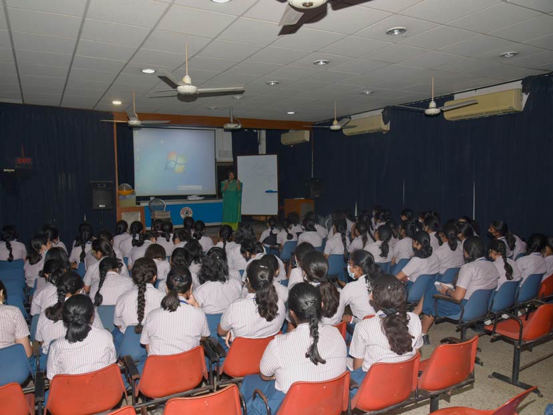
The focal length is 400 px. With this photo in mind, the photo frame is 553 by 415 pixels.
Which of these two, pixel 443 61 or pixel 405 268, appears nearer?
pixel 405 268

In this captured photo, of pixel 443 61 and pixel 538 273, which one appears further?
pixel 443 61

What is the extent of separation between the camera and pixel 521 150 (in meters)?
6.80

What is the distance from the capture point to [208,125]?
385 inches

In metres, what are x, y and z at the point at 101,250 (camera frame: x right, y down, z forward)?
(-2.01, 0.49, 4.55)

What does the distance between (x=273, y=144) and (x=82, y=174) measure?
261 inches

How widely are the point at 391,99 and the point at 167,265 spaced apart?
18.9 feet

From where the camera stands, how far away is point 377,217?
309 inches

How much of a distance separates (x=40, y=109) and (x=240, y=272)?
21.2 ft

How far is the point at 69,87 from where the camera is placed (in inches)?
259

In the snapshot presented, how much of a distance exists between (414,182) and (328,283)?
654 centimetres

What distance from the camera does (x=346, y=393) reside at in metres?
2.26

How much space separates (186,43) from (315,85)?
2.77m

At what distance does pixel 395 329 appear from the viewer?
2.39 m

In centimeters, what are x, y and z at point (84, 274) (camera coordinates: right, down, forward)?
(-232, 82, 479)

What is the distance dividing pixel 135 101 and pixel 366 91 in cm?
440

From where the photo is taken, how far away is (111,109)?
8.86 meters

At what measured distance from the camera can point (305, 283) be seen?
2.38 meters

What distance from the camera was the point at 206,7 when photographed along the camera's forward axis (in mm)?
3453

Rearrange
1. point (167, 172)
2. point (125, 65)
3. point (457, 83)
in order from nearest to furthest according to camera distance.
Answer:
point (125, 65) → point (457, 83) → point (167, 172)

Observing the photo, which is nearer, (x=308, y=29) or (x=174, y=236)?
(x=308, y=29)

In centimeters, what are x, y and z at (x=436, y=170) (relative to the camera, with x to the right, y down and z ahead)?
(329, -76, 830)

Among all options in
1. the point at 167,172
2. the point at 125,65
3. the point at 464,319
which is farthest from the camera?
the point at 167,172
